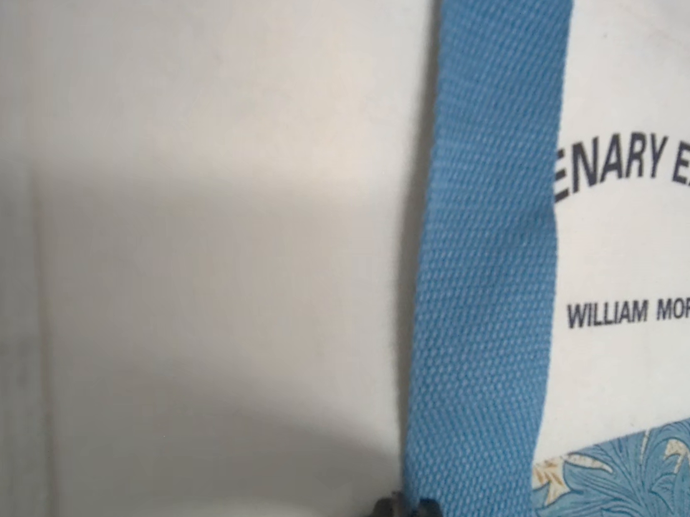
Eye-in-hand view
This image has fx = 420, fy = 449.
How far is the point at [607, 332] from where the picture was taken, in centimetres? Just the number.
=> 11.3
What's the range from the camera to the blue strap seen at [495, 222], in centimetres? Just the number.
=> 9.3
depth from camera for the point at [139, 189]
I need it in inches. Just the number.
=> 2.8
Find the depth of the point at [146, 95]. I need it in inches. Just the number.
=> 2.8
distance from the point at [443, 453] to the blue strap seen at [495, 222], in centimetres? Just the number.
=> 5.2
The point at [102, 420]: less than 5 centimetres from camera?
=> No
